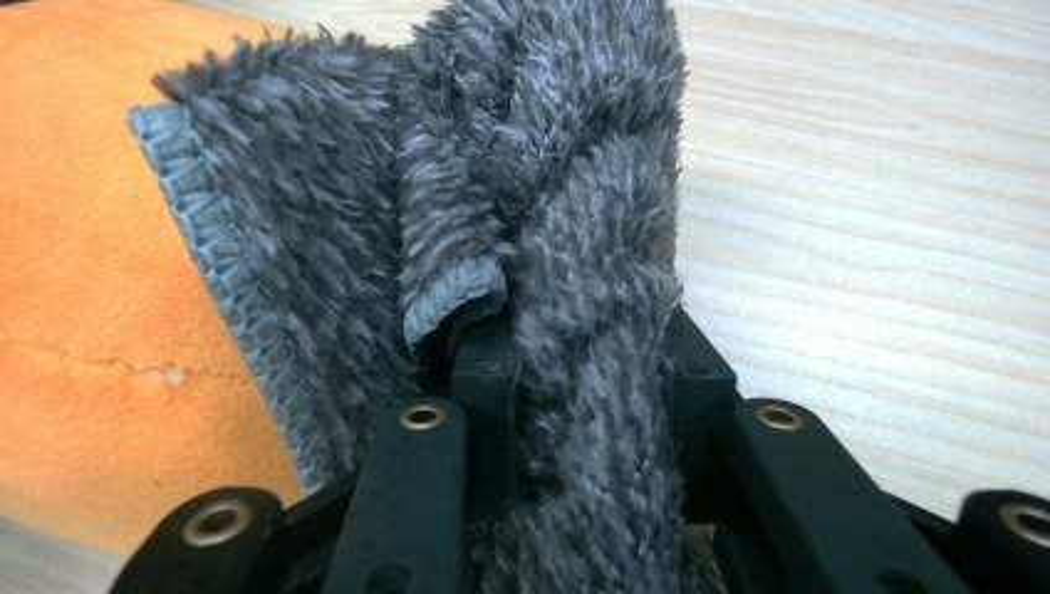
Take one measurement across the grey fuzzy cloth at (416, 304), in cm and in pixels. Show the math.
Physical size ≈ 7.3 cm
Edge pixels: (224, 315), (679, 290)
Size in pixels = √((679 − 224)² + (315 − 290)²) = 456 px
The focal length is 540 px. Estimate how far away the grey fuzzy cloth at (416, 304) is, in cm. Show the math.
Depth = focal length × physical size ÷ size in pixels = 540 × 7.3 ÷ 456 = 8.6 cm
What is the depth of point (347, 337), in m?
0.093
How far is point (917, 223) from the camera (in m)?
0.188
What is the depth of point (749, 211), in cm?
19.5
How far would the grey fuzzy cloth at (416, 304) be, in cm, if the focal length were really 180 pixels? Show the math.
Depth = focal length × physical size ÷ size in pixels = 180 × 7.3 ÷ 456 = 2.9 cm
